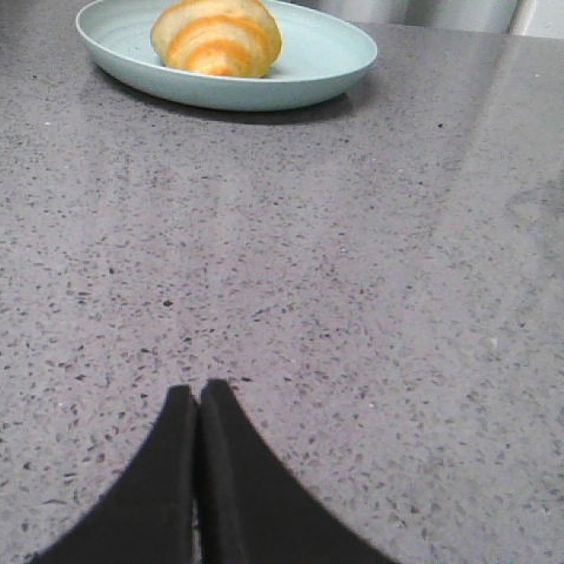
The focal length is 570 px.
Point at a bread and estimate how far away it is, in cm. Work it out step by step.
Location: (226, 38)
Edge pixels: (150, 38), (280, 38)
Span in pixels = 280 - 150 = 130 px
Physical span ≈ 8.5 cm
Depth = focal length · physical span / span in pixels = 570 · 8.5 / 130 = 37.3 cm
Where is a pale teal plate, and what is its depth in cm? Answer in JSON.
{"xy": [328, 53], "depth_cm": 42.9}
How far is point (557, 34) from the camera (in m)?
0.571
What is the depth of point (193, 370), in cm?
18.3
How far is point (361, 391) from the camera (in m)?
0.182
